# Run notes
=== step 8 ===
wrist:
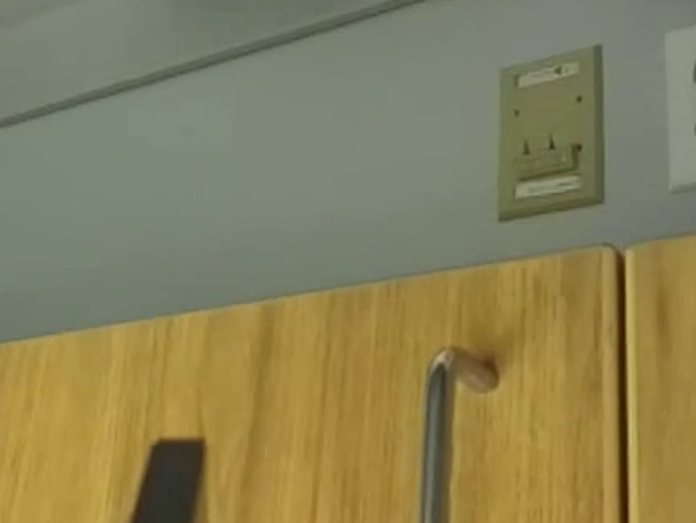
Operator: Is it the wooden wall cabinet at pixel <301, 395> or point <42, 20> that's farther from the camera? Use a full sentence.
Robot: Of the wooden wall cabinet at pixel <301, 395> and point <42, 20>, the more distant from the viewpoint is point <42, 20>.
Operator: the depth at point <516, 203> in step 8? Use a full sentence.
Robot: In camera coordinates, point <516, 203> in step 8 has a depth of 79.0 cm.
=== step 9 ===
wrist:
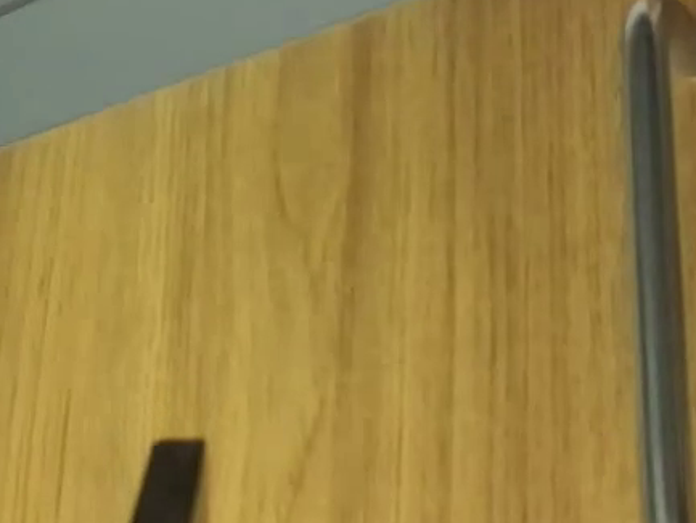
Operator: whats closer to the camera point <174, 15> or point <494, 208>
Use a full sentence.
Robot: Of point <174, 15> and point <494, 208>, the lower depth value goes to point <494, 208>.
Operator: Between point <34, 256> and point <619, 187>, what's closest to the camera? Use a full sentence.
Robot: Of point <34, 256> and point <619, 187>, the shallower in depth is point <619, 187>.
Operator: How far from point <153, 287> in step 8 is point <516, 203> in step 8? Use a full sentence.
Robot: The direct distance between point <516, 203> in step 8 and point <153, 287> in step 8 works out to 31.2 cm.
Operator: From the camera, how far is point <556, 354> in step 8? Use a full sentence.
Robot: The distance between the lens and point <556, 354> in step 8 is 32.8 cm.
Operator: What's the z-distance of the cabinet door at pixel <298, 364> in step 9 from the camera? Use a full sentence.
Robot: The scene depth at the cabinet door at pixel <298, 364> in step 9 is 26.4 cm.
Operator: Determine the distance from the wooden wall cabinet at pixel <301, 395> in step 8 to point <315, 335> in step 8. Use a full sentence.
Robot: The distance separating the wooden wall cabinet at pixel <301, 395> in step 8 and point <315, 335> in step 8 is roughly 2.0 cm.
